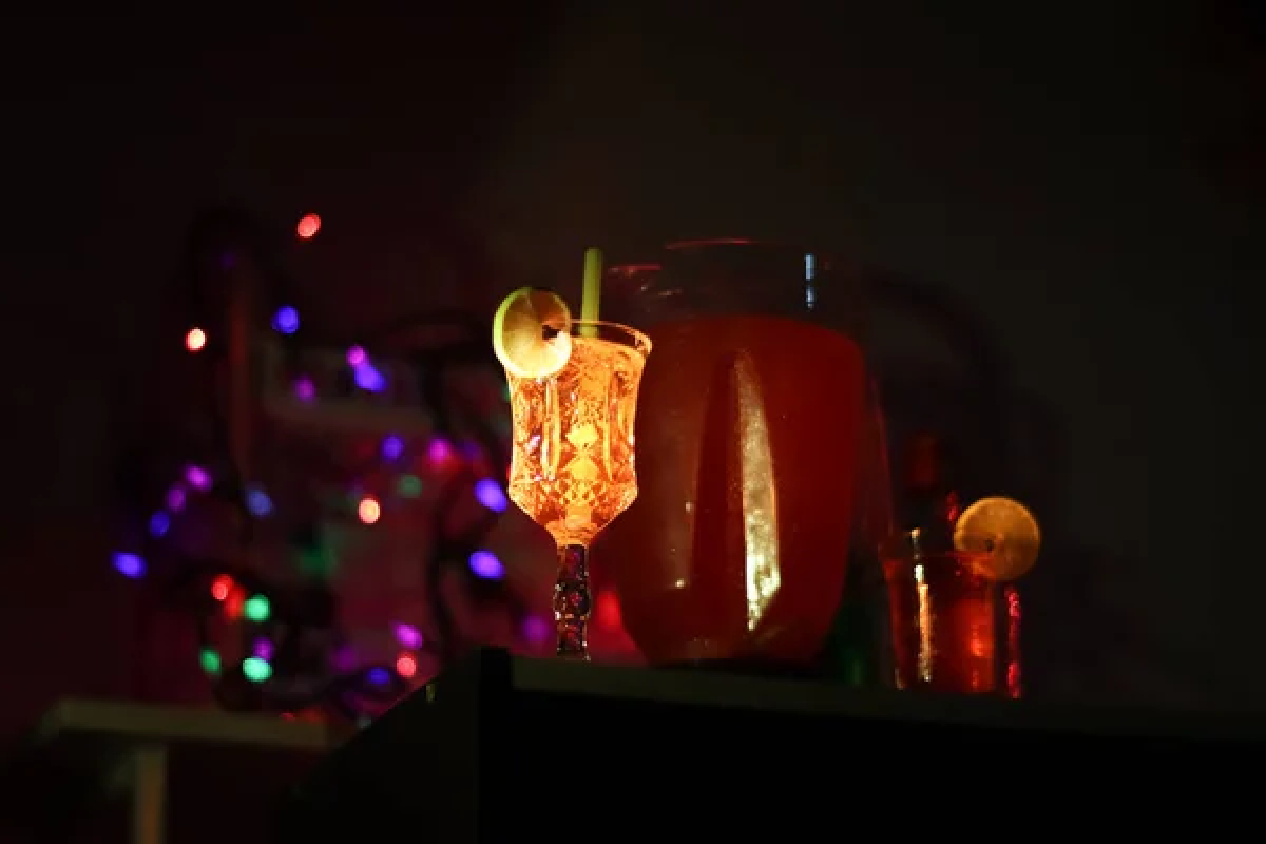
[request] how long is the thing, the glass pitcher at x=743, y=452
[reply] close to 22.1 cm
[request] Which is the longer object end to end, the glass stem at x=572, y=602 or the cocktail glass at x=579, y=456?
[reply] In real life, the cocktail glass.
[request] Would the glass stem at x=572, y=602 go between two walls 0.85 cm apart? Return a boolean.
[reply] False
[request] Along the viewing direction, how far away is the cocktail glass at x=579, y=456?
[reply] Approximately 119.7 cm.
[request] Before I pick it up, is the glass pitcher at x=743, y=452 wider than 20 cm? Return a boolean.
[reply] False
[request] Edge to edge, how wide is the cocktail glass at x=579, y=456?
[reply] Something like 6.0 cm.
